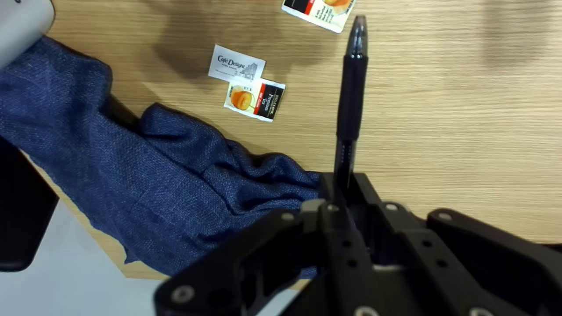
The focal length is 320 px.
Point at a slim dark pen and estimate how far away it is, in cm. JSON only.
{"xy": [356, 59], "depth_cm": 13.7}
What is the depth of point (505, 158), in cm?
42.5
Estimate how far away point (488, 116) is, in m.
0.382
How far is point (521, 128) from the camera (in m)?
0.389
